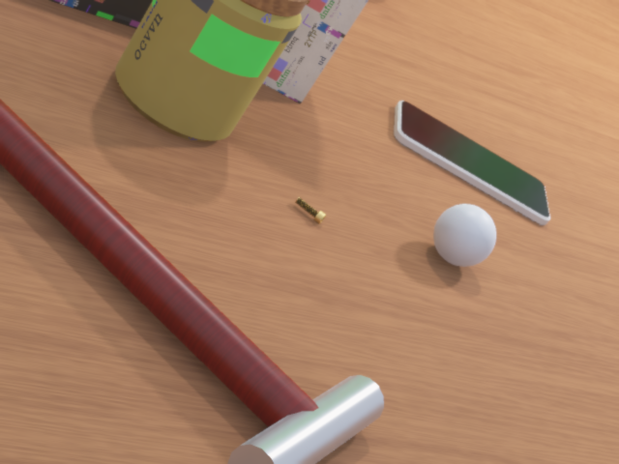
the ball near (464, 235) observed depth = 88.1 cm.
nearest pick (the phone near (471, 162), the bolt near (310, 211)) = The bolt.
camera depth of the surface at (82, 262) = 67.7 cm.
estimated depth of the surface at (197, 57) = 80.2 cm.
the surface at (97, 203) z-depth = 67.8 cm.
